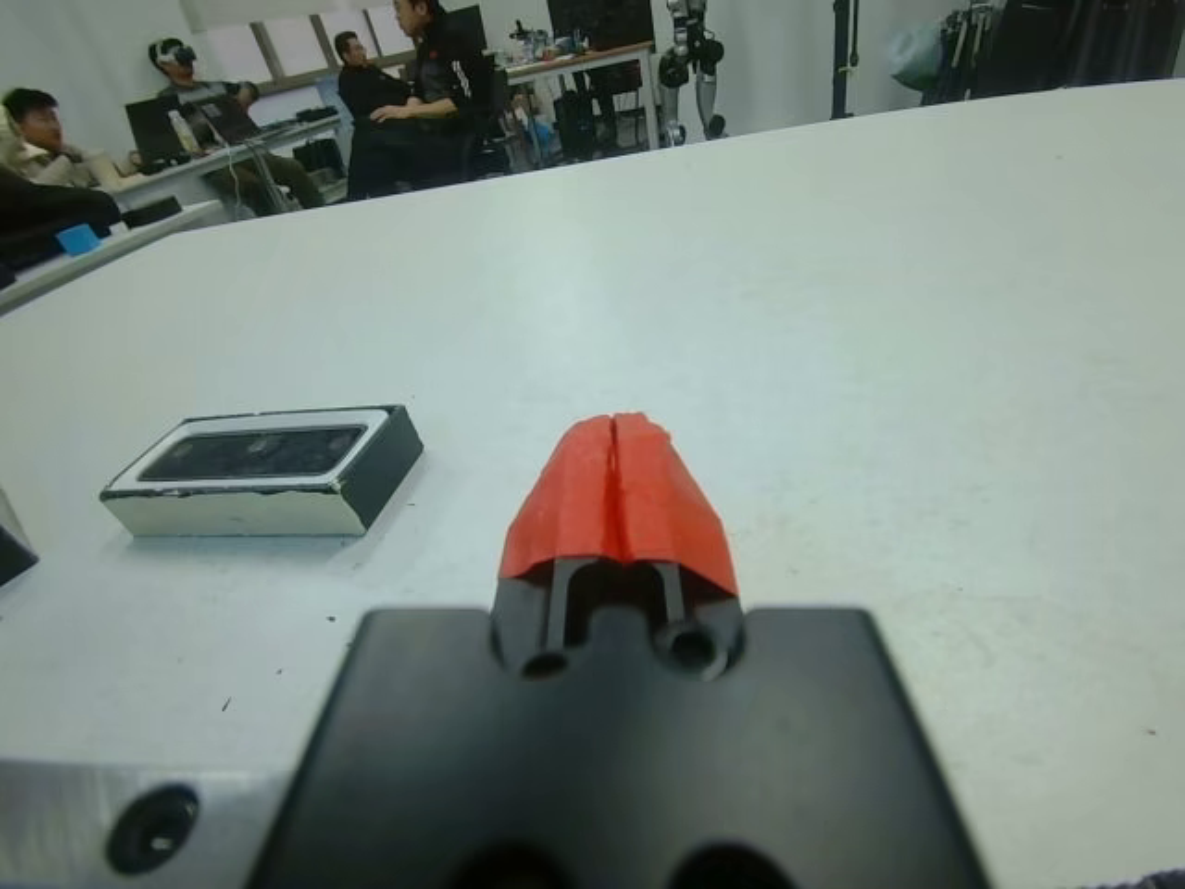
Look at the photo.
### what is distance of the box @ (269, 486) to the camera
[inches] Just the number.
7.1

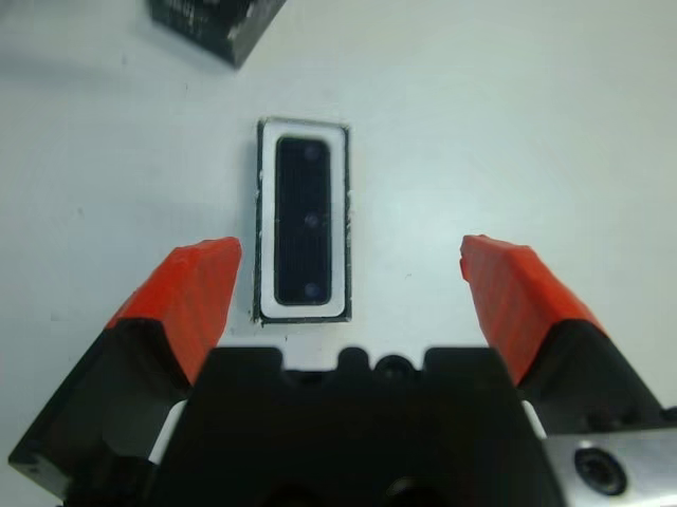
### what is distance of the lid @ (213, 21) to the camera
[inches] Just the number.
6.3

